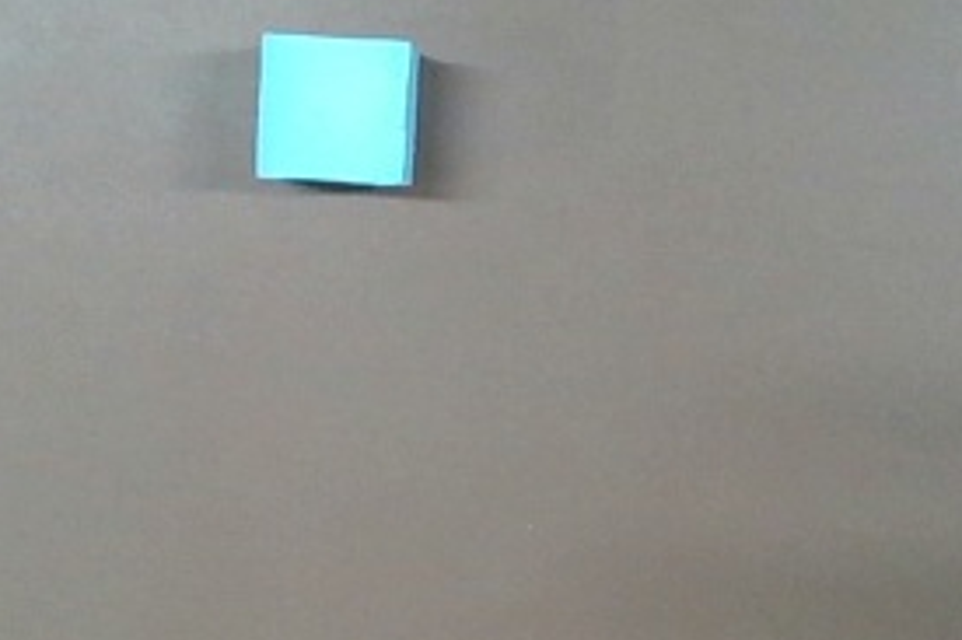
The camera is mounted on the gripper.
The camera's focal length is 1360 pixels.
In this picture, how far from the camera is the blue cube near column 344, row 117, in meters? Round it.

approximately 0.55 m

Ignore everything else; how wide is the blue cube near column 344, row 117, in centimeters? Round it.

approximately 7 cm

